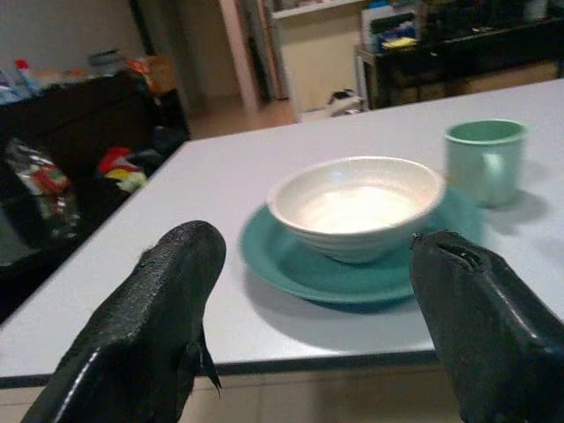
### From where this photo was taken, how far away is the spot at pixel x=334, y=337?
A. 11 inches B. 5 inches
A. 11 inches

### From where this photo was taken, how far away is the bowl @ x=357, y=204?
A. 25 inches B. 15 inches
B. 15 inches

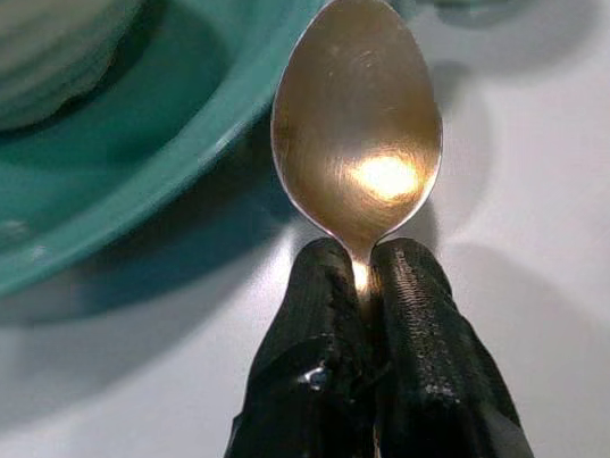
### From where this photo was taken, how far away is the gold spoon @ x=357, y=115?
4 inches

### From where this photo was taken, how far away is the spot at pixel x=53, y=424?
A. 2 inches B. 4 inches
B. 4 inches

